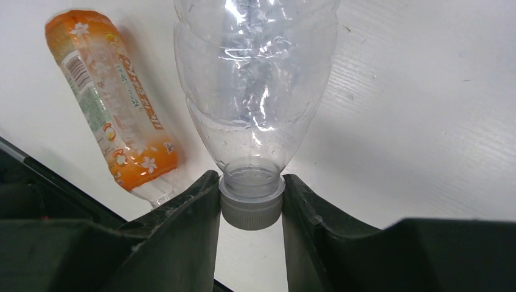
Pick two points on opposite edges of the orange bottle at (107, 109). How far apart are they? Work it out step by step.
True size ≈ 5.9 cm
Endpoints: (87, 120), (144, 92)
Size in the image = sqrt((144 - 87)^2 + (120 - 92)^2) = 64 px
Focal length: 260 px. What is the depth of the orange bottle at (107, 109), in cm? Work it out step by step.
Depth = focal length * true size / size in the image = 260 * 5.9 / 64 = 24.0 cm
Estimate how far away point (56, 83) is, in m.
0.324
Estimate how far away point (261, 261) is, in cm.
28.8
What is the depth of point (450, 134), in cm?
22.7
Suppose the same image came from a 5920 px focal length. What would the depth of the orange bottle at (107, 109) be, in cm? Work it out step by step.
Depth = focal length * true size / size in the image = 5920 * 5.9 / 64 = 545.8 cm
